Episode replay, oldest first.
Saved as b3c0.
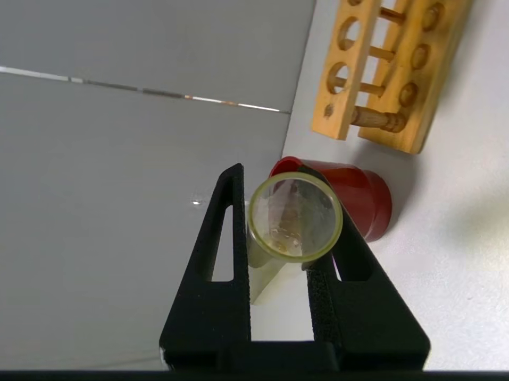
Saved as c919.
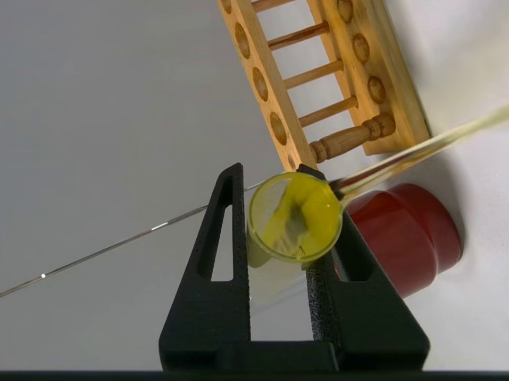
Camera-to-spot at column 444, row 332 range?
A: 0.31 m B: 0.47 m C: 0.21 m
A: 0.31 m
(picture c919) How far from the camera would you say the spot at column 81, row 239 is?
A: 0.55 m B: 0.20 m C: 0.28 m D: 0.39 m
D: 0.39 m
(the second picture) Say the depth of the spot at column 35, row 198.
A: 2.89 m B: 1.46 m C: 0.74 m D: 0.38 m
D: 0.38 m
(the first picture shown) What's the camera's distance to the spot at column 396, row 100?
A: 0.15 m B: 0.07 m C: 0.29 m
C: 0.29 m
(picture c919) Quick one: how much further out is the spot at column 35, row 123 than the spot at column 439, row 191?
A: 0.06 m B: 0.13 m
B: 0.13 m
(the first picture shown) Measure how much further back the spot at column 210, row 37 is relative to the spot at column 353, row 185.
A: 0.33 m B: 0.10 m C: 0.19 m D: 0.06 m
B: 0.10 m
